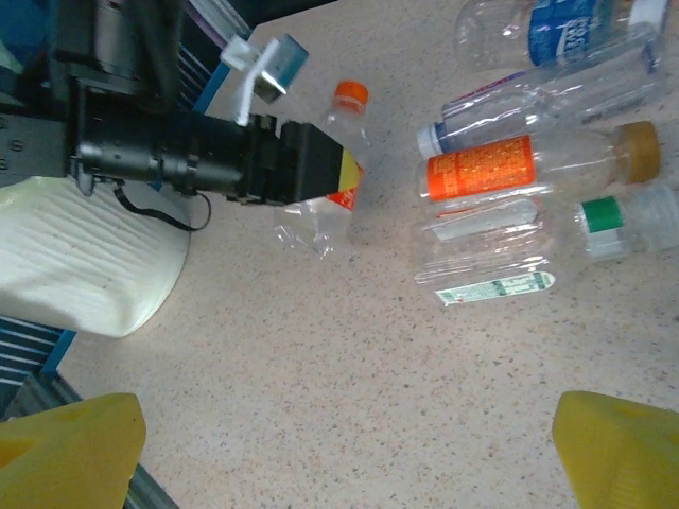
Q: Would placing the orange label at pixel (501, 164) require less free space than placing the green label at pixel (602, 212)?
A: no
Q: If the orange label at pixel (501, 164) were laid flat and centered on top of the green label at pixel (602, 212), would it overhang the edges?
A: yes
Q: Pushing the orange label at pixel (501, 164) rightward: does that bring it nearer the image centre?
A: no
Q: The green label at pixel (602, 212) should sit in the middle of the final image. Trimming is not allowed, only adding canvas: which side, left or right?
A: right
